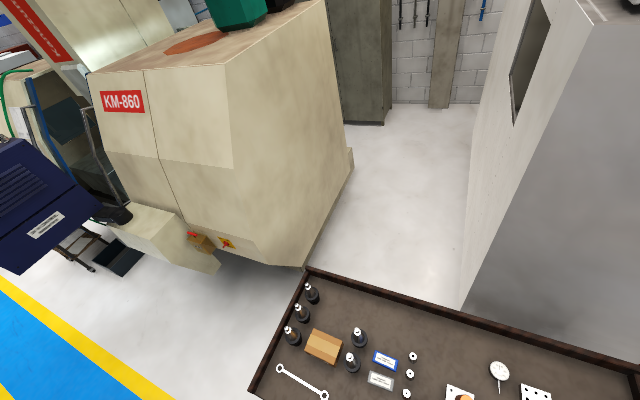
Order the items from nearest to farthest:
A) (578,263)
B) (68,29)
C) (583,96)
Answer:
(583,96), (578,263), (68,29)

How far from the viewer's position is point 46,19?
4.975 ft

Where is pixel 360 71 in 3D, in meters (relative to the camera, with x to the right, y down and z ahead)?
(0.498, -1.581, 3.169)

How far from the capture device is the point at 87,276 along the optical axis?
275.7 centimetres

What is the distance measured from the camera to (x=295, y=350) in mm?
1066

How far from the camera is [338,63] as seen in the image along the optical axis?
3.206m

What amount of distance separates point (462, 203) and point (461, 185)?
24.7 cm

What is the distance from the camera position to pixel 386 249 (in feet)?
7.402

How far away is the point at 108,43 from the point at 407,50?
10.477 feet

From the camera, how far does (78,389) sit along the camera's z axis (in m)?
1.960

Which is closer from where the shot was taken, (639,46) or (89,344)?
(639,46)

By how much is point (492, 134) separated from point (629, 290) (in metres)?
1.027

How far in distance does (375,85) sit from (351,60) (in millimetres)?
417

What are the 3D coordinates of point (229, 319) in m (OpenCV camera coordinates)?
(-0.739, 0.976, 2.103)

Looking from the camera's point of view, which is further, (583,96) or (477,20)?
(477,20)

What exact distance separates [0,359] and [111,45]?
2.877 metres

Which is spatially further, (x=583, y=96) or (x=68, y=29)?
(x=68, y=29)

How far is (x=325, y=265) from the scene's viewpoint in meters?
2.269

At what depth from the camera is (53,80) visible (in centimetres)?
265.5

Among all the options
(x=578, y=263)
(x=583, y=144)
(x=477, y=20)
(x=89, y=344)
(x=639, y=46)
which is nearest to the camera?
(x=639, y=46)

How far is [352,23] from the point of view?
111.37 inches

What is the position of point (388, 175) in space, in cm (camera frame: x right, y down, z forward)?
(77.1, -27.6, 289.7)

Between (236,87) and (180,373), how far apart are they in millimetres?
2038
